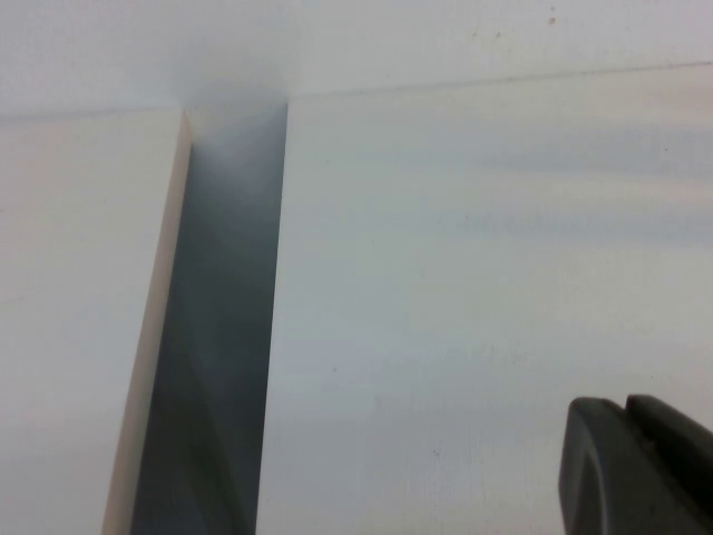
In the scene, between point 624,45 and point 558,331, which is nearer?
point 558,331

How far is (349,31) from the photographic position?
57.0 cm

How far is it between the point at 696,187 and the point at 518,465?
0.257m

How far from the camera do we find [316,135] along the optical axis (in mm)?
544

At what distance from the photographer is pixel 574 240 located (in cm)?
41.1

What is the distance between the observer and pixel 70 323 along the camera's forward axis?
1.268 feet

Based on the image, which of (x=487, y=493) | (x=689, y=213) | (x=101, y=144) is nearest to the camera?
(x=487, y=493)

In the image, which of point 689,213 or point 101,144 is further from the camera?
point 101,144

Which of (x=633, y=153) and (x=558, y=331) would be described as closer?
(x=558, y=331)

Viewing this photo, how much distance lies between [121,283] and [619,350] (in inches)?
11.26

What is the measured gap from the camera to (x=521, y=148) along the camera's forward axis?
0.503 meters

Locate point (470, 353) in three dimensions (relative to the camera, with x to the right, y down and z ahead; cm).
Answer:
(6.0, 4.0, 34.3)

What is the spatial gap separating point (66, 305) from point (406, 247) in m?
0.206

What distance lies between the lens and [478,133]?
1.734 feet

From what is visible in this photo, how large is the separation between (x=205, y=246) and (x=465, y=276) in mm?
385

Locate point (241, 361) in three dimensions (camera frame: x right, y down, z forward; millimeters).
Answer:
(-128, 99, 777)

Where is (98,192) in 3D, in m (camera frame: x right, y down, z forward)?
(-0.187, -0.062, 0.500)

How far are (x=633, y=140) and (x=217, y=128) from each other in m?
0.355

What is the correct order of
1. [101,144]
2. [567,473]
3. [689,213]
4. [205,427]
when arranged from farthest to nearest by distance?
[205,427] → [101,144] → [689,213] → [567,473]

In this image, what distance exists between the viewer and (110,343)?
372 mm

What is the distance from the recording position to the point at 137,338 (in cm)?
37.3

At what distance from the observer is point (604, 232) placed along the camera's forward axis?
1.359ft
